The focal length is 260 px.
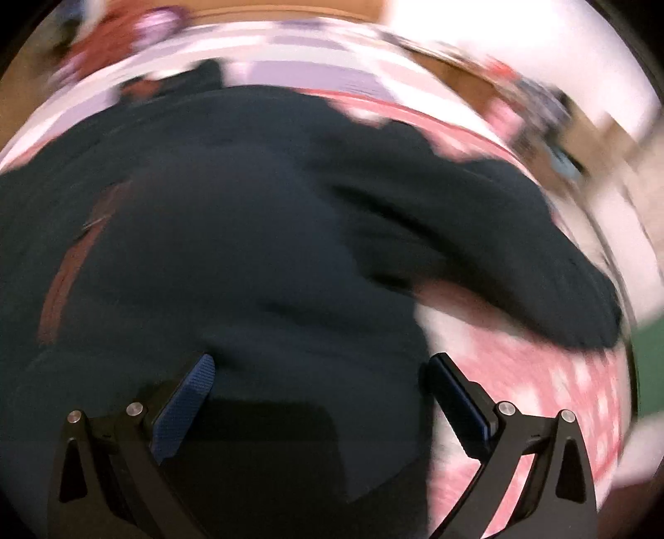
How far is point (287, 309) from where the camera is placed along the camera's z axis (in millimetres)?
116

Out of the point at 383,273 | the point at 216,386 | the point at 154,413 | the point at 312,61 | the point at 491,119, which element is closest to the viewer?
the point at 154,413

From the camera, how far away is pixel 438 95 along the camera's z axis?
23.19 inches

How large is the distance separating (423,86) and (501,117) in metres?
1.40

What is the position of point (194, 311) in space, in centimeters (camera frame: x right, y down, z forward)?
(-6.2, 1.5, 11.1)

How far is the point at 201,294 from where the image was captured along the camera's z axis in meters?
0.11

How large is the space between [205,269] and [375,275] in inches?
3.45

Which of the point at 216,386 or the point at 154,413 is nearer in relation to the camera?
the point at 154,413

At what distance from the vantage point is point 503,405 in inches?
2.65

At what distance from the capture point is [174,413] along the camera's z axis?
0.07m

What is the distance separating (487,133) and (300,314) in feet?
2.35

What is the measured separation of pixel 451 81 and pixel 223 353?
6.519 ft

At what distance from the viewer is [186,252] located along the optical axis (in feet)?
0.37

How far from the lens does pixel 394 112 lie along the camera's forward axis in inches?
14.59

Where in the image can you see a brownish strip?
(70,265)

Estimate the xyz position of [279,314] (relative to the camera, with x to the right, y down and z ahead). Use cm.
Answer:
(-2.0, 1.6, 11.5)

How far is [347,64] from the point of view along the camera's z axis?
592 mm

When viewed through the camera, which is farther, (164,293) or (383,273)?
(383,273)
